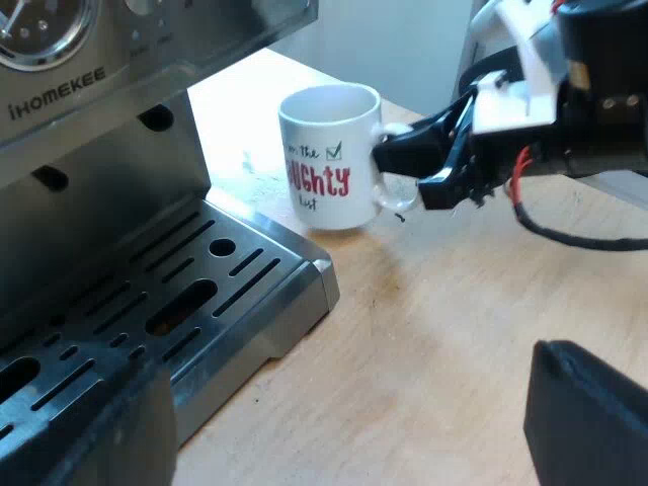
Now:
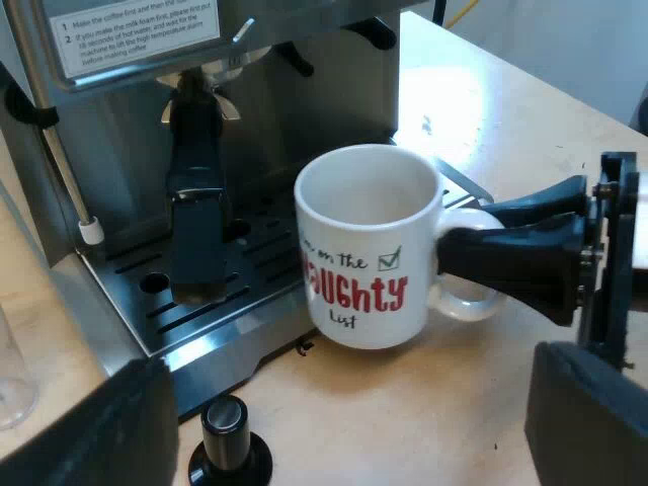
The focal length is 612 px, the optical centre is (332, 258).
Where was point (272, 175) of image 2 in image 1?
[61, 284]
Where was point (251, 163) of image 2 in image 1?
[27, 280]
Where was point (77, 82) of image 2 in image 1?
out of view
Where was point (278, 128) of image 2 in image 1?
[53, 230]
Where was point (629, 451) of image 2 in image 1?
on the gripper
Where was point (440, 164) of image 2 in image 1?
[265, 224]
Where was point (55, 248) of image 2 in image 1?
out of view
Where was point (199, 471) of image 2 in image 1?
out of view
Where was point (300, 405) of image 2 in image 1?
out of view
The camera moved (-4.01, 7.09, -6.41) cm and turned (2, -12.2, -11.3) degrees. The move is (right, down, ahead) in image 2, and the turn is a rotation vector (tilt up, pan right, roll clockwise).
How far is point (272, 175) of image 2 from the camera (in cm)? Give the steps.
Match in image 1: (61, 284)
Lens distortion: small
Corrected for the turn = (61, 284) rotated by (-2, 12.2, 11.3) degrees = (203, 265)
Parallax in y = 265 − 175 = 90 px
Pixels from centre = 265 − 258 = 7 px
Depth = (focal length × move down − pixels from centre × move ahead) / parallax = (612 × 7.09 − 7 × (-6.41)) / 90 = (4339.08 − (-44.87)) / 90 = 4383.95 / 90 = 48.7 cm
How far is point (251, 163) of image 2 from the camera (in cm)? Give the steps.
Match in image 1: (27, 280)
Lens distortion: small
Corrected for the turn = (27, 280) rotated by (-2, 12.2, 11.3) degrees = (175, 255)
Parallax in y = 255 − 163 = 92 px
Pixels from centre = 255 − 258 = -3 px
Depth = (focal length × move down − pixels from centre × move ahead) / parallax = (612 × 7.09 − (-3) × (-6.41)) / 92 = (4339.08 − 19.23) / 92 = 4319.85 / 92 = 47.0 cm
